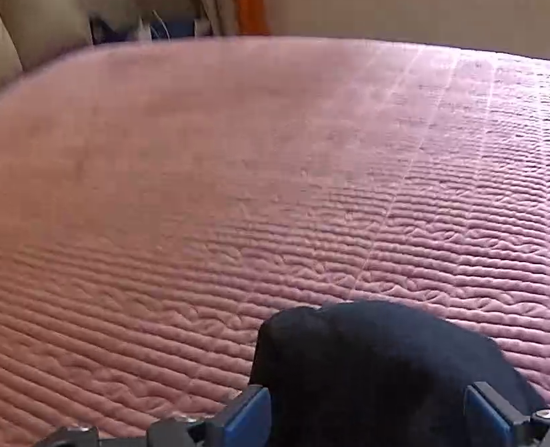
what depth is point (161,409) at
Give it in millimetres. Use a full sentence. The camera sees point (161,409) at a depth of 250 millimetres.
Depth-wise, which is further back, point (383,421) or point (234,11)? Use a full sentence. In this photo, of point (383,421) and point (234,11), the more distant one is point (234,11).
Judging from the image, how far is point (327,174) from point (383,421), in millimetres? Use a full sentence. From point (327,174) to point (383,421) it is 308 millimetres.
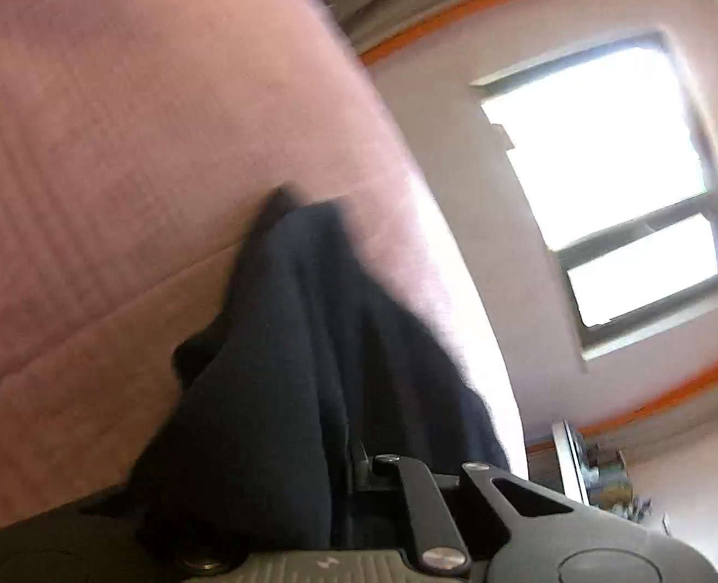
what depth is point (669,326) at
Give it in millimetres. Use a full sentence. The camera sees point (669,326) at a depth of 1762 millimetres.
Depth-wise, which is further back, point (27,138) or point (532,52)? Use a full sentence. In this photo, of point (27,138) and point (532,52), the more distant one is point (532,52).
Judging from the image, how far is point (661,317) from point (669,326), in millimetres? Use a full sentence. From point (661,317) to point (669,326) it is 67 millimetres.
